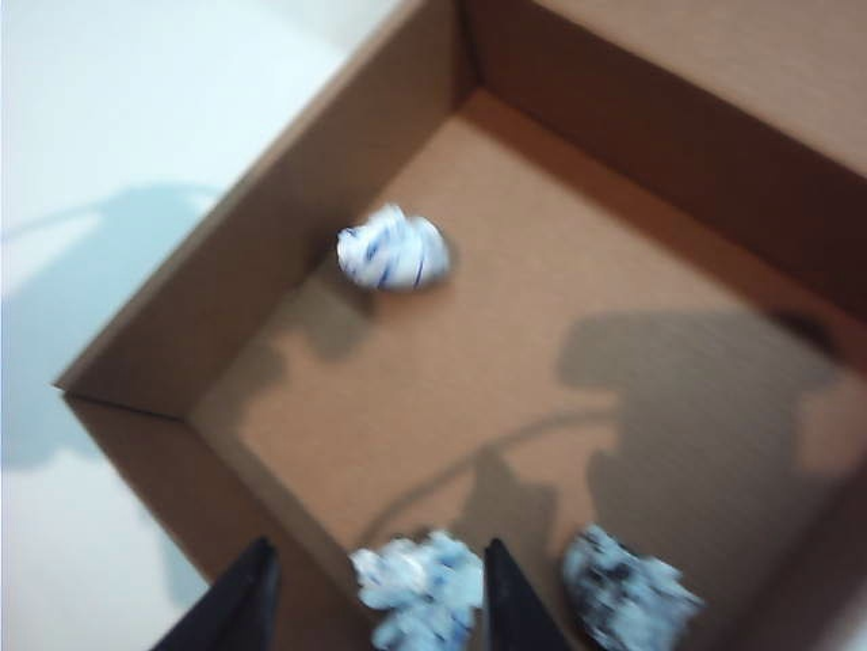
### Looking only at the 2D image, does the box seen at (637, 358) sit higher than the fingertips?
Yes.

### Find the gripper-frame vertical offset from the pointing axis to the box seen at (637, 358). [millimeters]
It's 42 millimeters down.

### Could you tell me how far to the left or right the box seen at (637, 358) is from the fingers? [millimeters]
75 millimeters to the right, roughly.

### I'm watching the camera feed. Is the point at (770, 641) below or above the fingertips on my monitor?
The point at (770, 641) appears below the fingertips in the photo.

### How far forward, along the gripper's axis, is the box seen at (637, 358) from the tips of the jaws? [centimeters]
Looks like 11.7 centimeters.

